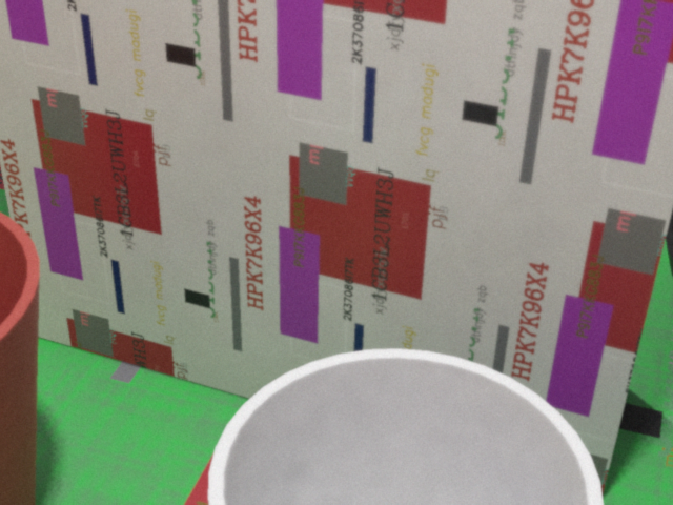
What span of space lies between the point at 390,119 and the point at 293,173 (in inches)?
1.41

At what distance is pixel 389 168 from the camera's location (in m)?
0.287

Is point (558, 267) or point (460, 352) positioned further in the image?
point (460, 352)

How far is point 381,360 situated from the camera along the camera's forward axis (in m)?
0.260

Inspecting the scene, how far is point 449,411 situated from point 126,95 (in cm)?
12.9

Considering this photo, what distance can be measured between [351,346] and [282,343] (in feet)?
0.079

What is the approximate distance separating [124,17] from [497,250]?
0.396 ft

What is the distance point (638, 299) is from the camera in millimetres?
280

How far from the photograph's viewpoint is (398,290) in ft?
1.013

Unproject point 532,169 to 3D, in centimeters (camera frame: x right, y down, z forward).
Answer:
(5.0, -2.1, 27.1)

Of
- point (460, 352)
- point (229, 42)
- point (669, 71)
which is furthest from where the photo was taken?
point (460, 352)

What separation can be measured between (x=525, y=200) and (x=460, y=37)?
4.7 centimetres

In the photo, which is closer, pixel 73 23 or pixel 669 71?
pixel 669 71

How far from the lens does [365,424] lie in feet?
0.894

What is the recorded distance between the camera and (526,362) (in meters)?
0.306

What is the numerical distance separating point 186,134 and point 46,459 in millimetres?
114

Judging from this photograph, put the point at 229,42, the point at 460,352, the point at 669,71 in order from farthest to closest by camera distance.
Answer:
the point at 460,352
the point at 229,42
the point at 669,71

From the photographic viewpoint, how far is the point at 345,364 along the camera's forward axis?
0.259 m

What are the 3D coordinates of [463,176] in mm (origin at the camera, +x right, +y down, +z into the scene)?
(33, -20, 280)

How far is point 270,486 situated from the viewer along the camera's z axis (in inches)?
10.45

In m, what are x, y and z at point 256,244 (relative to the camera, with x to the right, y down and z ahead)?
(-0.024, -0.002, 0.319)

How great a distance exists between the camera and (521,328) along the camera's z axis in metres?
0.300
